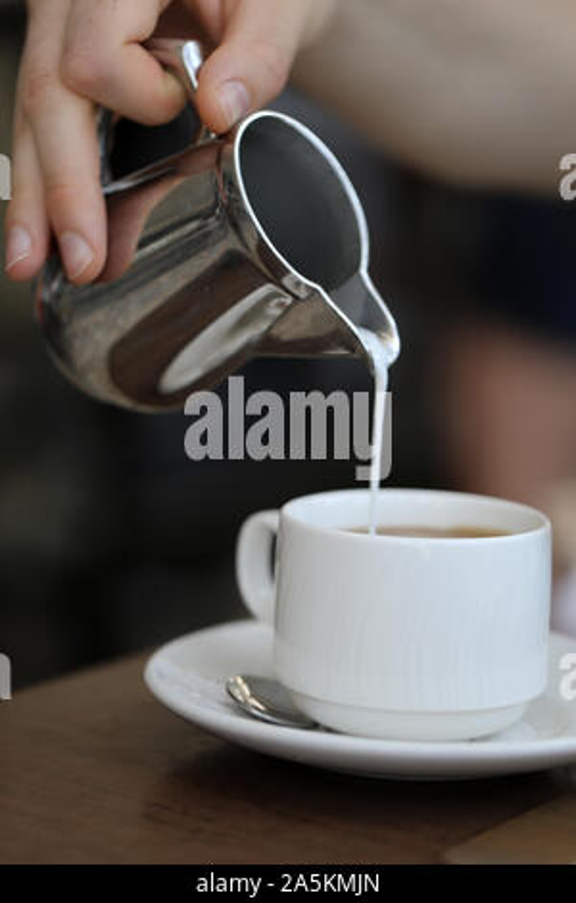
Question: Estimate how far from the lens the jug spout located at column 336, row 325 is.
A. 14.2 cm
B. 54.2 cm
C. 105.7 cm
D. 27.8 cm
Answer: B

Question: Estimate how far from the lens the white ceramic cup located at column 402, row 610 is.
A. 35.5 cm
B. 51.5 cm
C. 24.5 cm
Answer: B

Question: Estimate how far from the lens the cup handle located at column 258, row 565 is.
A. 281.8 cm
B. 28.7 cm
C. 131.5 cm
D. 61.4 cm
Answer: D

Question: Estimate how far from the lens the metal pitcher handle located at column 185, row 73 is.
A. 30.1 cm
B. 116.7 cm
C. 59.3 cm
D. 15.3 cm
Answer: C

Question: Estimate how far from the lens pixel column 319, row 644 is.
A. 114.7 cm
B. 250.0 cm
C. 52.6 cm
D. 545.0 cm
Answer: C

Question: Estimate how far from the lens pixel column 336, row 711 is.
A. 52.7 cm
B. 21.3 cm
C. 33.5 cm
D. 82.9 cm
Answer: A

